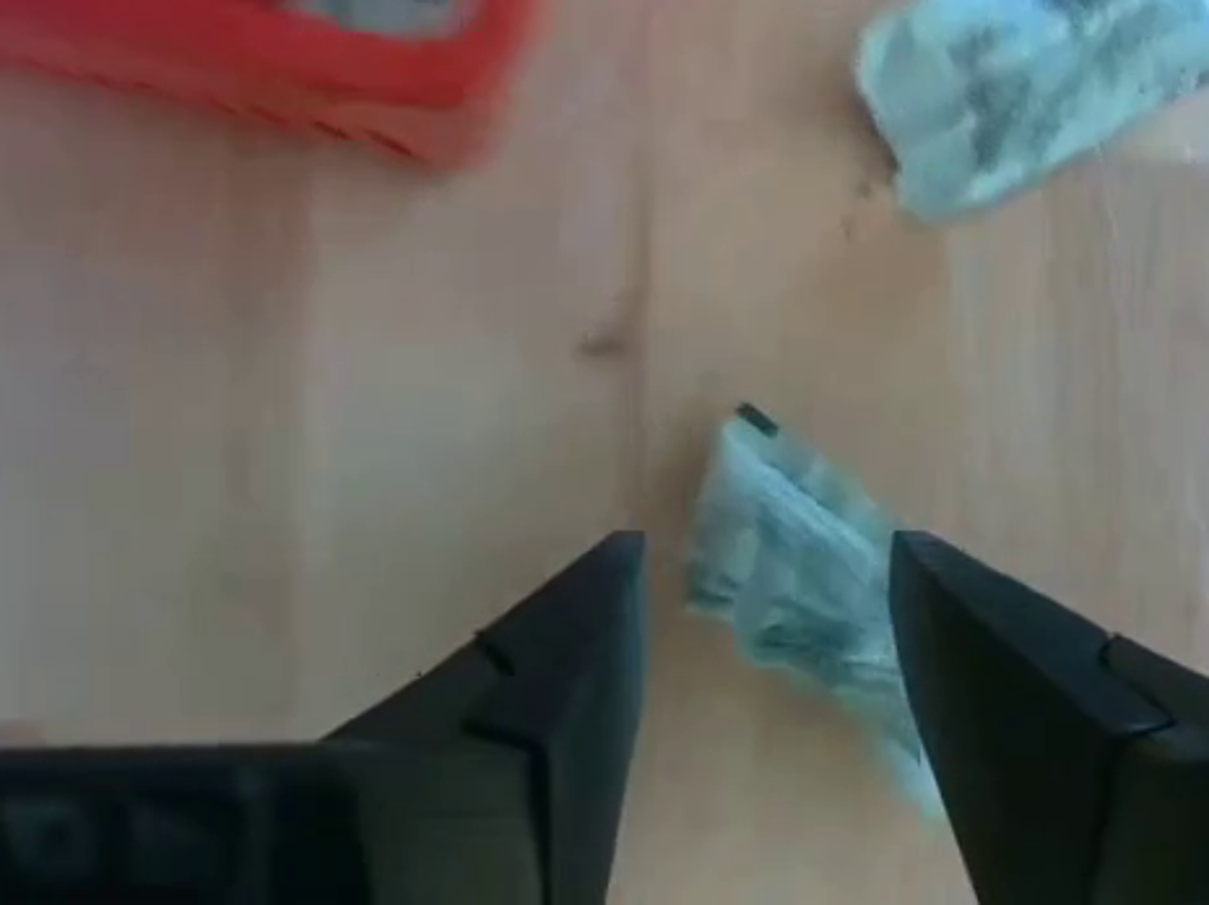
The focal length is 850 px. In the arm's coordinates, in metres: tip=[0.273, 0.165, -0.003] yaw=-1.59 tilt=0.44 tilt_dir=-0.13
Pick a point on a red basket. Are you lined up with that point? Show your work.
Red basket: pixel (183, 35)
Spot straight below the gripper: (784, 574)
Gap right in the picture ≈ -0.050 m
Gap up in the picture ≈ 0.042 m
Picture right, in the arm's axes = (cos(yaw), sin(yaw)) = (cos(-1.59), sin(-1.59)) = (-0.019, -1.000)
Picture up, in the arm's axes = (-sin(yaw), cos(yaw)) = (1.000, -0.019)
Move = gap right × picture right + gap up × picture up = -0.050 × (-0.019, -1.000) + 0.042 × (1.000, -0.019) = (0.043, 0.049) m
Target = tip + move = (0.273, 0.165) + (0.043, 0.049) = (0.316, 0.214) m
Length of the move = √(0.043² + 0.049²) = 0.065 m
Lined up (within 0.02 m)? 0.065 ≥ 0.02, so no
